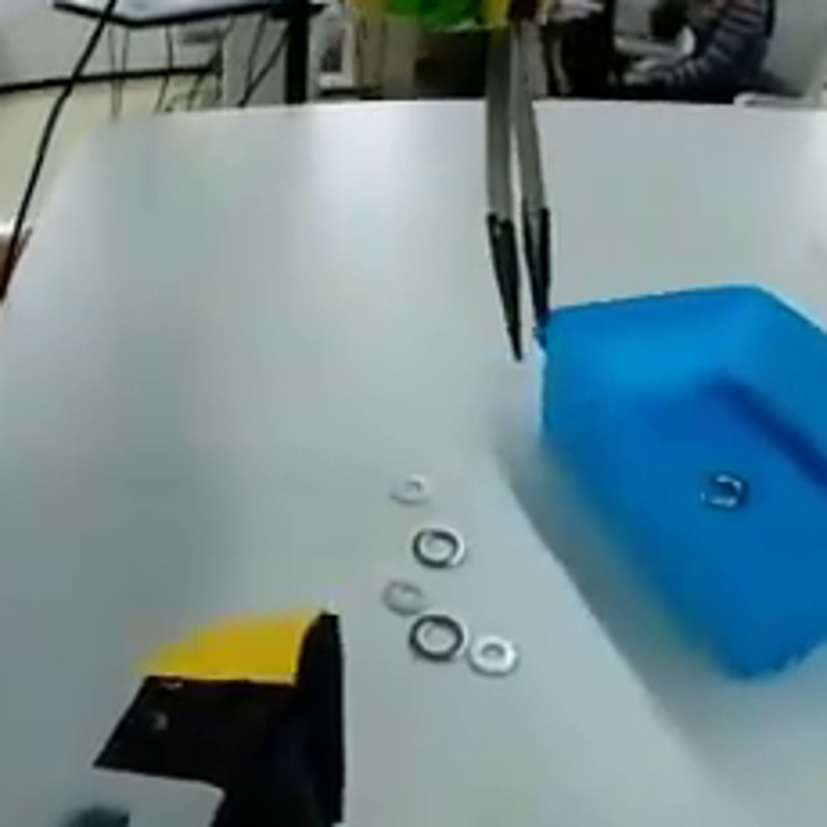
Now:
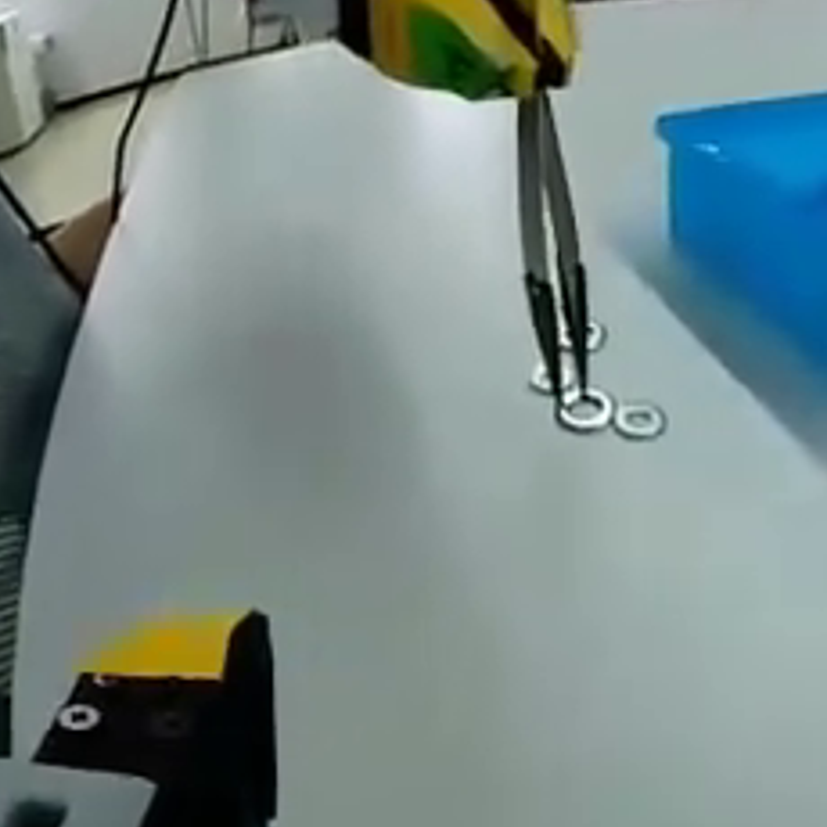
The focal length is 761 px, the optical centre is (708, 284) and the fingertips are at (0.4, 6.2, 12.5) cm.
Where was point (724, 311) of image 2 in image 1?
[586, 531]
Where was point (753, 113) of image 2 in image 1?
[640, 309]
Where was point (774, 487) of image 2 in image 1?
[617, 743]
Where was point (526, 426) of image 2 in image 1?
[380, 641]
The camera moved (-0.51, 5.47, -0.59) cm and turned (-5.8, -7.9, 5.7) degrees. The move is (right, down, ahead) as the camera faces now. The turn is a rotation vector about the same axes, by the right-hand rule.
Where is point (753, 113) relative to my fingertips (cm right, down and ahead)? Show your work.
Same point in image 1: (640, 309)
Lens distortion: small
With the camera's turn undone = (640, 309) rotated by (5.8, 7.9, -5.7) degrees = (744, 233)
Shift in y = 233 - 113 = 120 px
Pixels from centre = 233 - 284 = -51 px
Depth = (focal length × move down - pixels from centre × move ahead) / shift = (761 × 5.47 - (-51) × (-0.59)) / 120 = (4162.67 - 30.09) / 120 = 4132.58 / 120 = 34.4 cm
Right of the camera ≈ 2.1 cm
Down from the camera ≈ -7.9 cm
From the fingertips = (right, down, depth) - fingertips = (2.1, -7.9, 34.4) - (0.4, 6.2, 12.5) = (1.7, -14.1, 21.9) cm
Between the fingers? no
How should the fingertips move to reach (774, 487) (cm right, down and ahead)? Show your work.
Same point in image 1: (617, 743)
Lens distortion: too large to triangulate
Depth ≈ 20.7 cm
Right of the camera ≈ 1.9 cm
Down from the camera ≈ 5.7 cm
From the fingertips = (right, down, depth) - fingertips = (1.9, 5.7, 20.7) - (0.4, 6.2, 12.5) = (1.5, -0.5, 8.2) cm
Between the fingers? no
